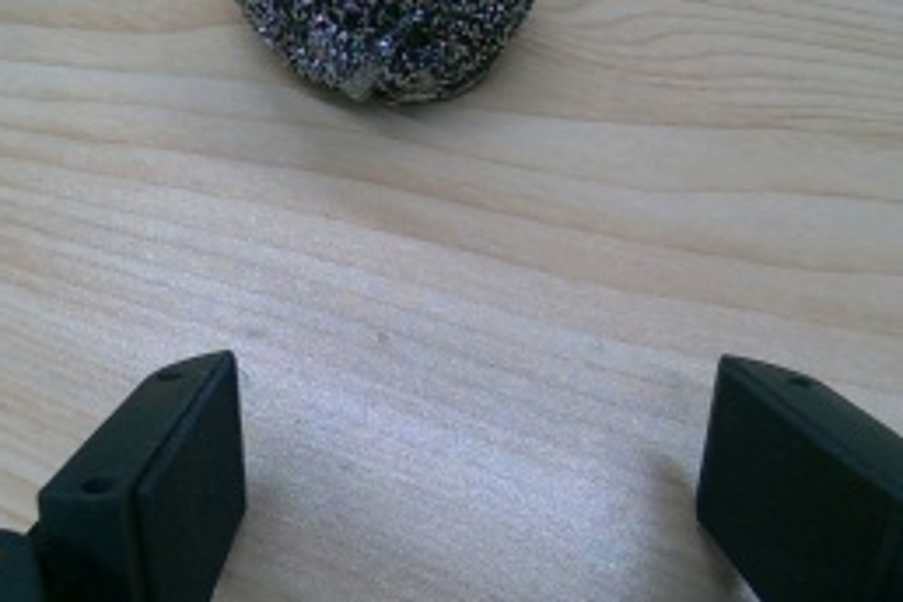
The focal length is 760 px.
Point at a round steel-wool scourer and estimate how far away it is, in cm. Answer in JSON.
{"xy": [390, 29], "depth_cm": 12.2}
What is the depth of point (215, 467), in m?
0.083
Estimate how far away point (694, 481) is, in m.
0.108
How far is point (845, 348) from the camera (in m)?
0.119
